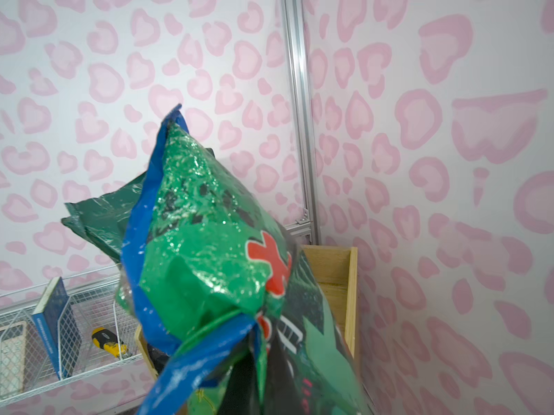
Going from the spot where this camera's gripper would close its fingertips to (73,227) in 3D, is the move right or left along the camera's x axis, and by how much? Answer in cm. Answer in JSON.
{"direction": "left", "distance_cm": 22.6}

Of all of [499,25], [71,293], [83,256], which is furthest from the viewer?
[83,256]

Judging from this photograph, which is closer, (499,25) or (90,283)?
(499,25)

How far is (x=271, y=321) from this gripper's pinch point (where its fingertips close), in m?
0.021

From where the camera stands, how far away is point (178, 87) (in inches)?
19.94

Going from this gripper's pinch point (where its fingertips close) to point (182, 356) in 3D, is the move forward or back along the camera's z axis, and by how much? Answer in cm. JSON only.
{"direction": "back", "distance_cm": 2.7}

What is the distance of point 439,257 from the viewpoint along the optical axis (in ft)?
1.155

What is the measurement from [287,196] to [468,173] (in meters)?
0.419

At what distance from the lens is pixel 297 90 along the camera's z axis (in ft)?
1.822

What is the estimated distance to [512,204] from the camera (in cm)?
26.0

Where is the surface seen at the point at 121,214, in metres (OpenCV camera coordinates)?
(-0.197, 0.008, 0.277)

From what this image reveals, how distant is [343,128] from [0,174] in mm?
712

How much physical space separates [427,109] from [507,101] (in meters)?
0.081

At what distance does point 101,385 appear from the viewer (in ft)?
2.069

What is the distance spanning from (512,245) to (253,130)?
1.618ft

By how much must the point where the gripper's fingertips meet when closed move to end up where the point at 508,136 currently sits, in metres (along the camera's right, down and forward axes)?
(0.232, -0.116, 0.155)

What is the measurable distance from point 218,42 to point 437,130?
0.459 metres

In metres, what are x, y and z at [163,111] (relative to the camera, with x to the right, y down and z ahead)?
(-0.261, -0.205, 0.509)

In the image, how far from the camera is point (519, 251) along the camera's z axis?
0.870 ft

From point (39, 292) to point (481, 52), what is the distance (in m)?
0.894

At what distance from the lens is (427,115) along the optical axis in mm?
317

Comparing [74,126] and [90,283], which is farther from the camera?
[90,283]

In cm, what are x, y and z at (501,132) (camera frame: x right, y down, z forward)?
(22.1, -7.0, 25.3)

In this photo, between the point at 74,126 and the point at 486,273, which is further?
the point at 74,126

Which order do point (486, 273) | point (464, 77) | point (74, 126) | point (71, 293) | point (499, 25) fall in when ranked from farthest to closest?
1. point (71, 293)
2. point (74, 126)
3. point (486, 273)
4. point (464, 77)
5. point (499, 25)

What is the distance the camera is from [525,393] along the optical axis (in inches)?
11.51

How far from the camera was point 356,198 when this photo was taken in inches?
19.50
